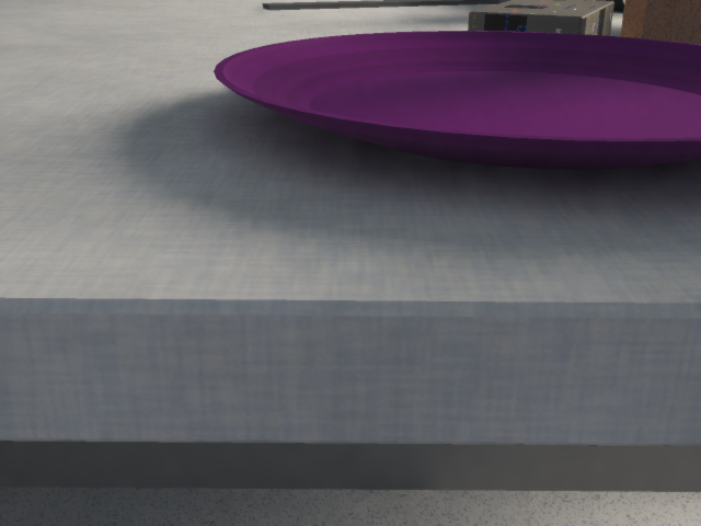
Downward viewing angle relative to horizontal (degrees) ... 23
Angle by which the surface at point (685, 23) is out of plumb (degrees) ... 0
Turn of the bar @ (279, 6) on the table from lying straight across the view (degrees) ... 22
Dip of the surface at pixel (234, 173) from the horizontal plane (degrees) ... 0
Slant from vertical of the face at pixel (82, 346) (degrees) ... 0
